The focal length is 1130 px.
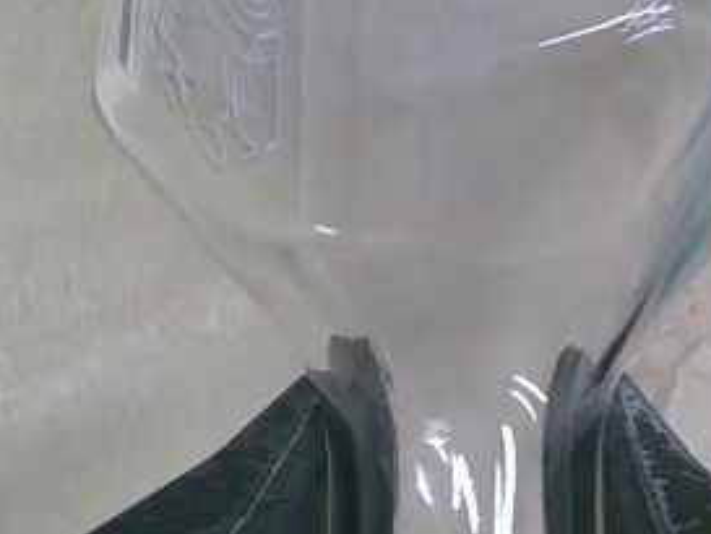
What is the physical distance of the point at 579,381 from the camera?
0.396 feet

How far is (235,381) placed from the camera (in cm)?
26.1

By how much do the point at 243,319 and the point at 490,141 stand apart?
0.154 meters

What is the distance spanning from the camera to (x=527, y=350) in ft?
0.394

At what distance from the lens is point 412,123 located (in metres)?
0.119

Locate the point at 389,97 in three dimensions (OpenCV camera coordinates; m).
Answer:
(0.004, -0.018, 0.120)

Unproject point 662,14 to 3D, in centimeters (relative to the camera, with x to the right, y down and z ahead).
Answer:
(3.3, -2.7, 11.5)

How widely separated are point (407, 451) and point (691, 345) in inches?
8.41

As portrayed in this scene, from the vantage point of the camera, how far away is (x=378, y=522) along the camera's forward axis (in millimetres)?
119

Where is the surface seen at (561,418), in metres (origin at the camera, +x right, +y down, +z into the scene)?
(0.022, 0.016, 0.120)

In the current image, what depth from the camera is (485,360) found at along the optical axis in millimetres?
120

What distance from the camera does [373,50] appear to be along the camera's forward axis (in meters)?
0.121

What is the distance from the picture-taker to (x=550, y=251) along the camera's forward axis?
11.8 centimetres

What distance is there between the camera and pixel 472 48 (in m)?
0.119
